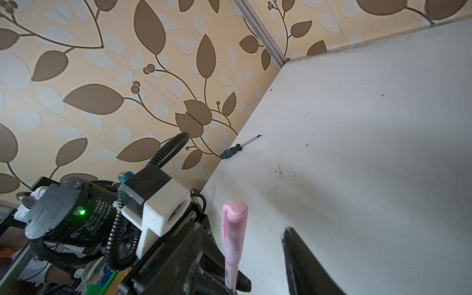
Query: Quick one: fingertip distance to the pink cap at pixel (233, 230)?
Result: 0.4 inches
